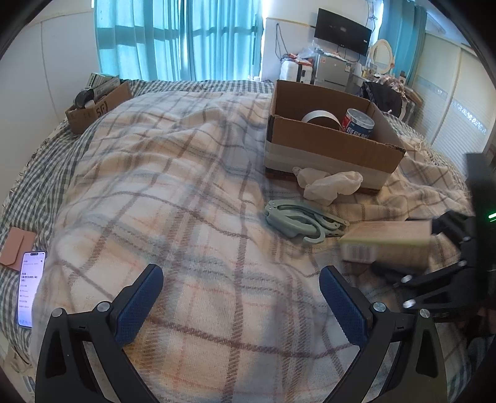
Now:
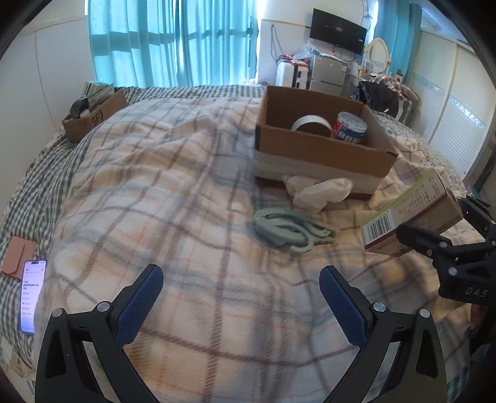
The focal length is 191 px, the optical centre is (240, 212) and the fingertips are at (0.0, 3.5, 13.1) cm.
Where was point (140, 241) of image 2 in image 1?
[154, 226]
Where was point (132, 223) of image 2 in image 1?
[144, 209]
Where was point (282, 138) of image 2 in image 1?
[294, 129]
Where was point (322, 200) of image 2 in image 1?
[333, 192]
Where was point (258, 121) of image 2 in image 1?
[268, 114]
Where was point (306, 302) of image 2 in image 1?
[320, 293]
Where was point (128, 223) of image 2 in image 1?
[139, 209]
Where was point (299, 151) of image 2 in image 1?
[310, 143]
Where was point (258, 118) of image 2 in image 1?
[267, 112]
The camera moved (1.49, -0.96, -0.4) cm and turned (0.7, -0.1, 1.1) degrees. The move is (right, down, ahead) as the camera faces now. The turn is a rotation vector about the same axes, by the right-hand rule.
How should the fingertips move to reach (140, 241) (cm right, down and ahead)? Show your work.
Match in image 1: (154, 226)
Lens distortion: too large to triangulate
Depth ≈ 13.9 cm
Right of the camera ≈ -8.1 cm
Down from the camera ≈ 2.4 cm
From the fingertips = (right, down, depth) − fingertips = (-8.1, 2.4, 13.9) − (0.0, 3.5, 13.1) = (-8.1, -1.1, 0.8) cm
Would the fingertips close on that exact spot? no
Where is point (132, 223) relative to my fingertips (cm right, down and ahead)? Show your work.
Match in image 1: (144, 209)
Lens distortion: too large to triangulate
Depth ≈ 14.7 cm
Right of the camera ≈ -9.4 cm
Down from the camera ≈ 1.0 cm
From the fingertips = (right, down, depth) − fingertips = (-9.4, 1.0, 14.7) − (0.0, 3.5, 13.1) = (-9.4, -2.5, 1.6) cm
Would the fingertips close on that exact spot? no
